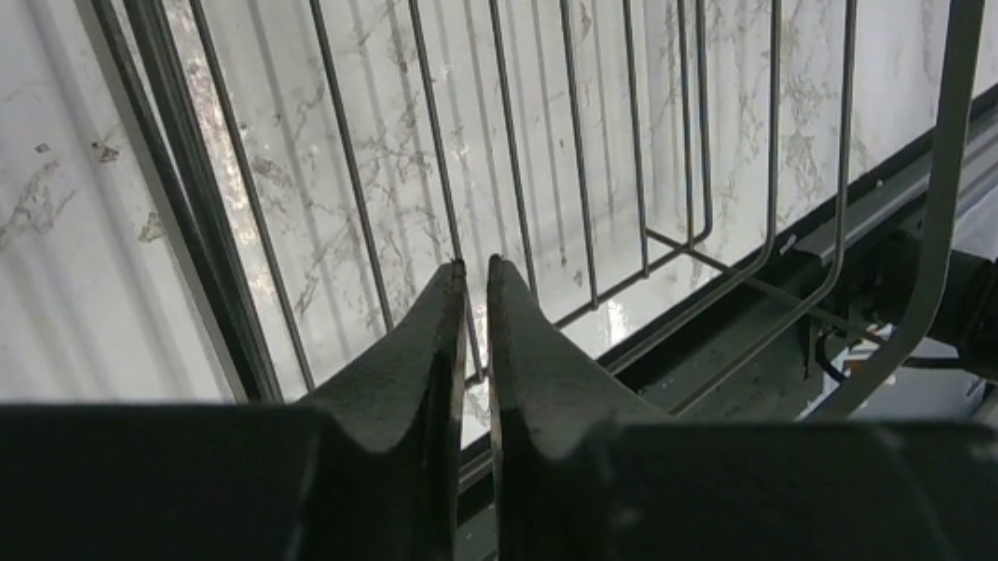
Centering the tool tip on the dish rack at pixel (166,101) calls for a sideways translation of 0.083m to the left.
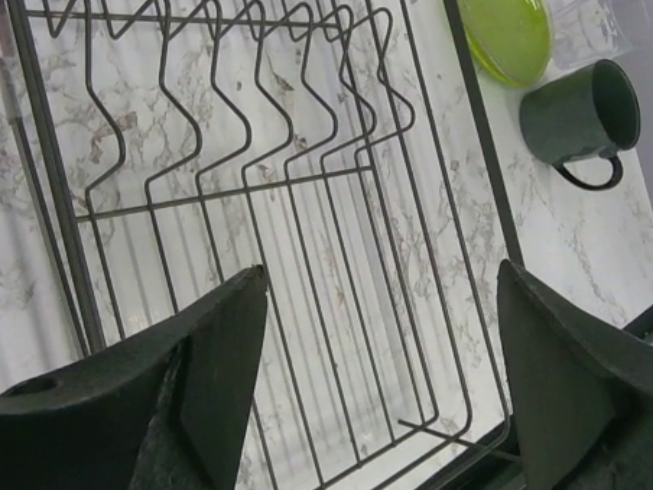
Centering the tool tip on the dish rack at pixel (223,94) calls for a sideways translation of 0.106m to the left.
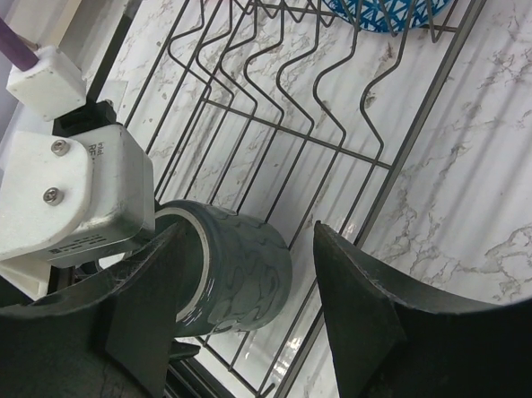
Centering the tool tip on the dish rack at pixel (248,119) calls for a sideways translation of 0.002m to the left.
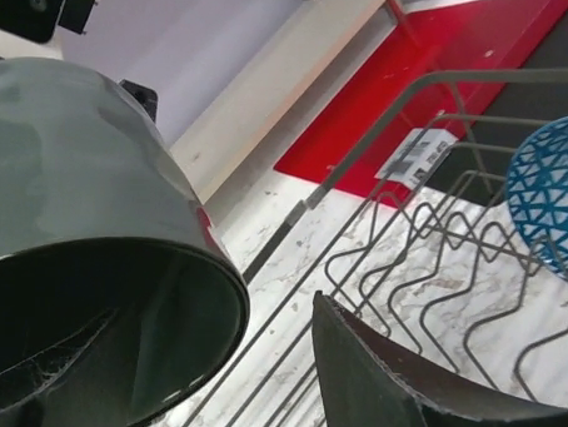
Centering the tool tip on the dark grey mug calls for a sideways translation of 0.033m to the left.
